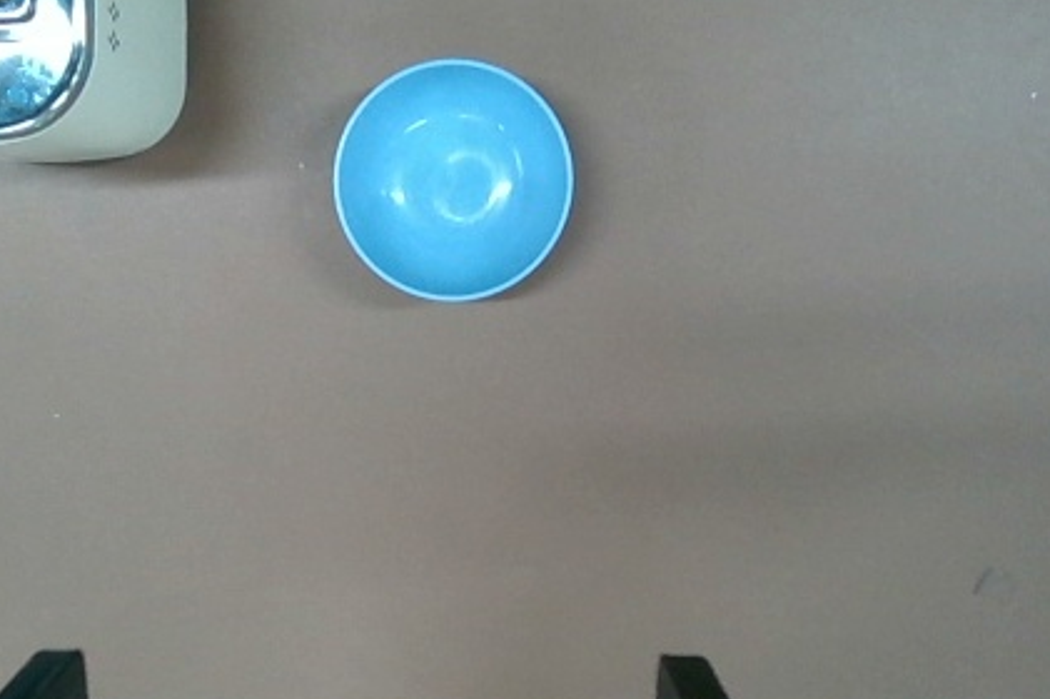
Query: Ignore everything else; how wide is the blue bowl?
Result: Close to 137 mm.
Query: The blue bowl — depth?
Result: 580 mm.
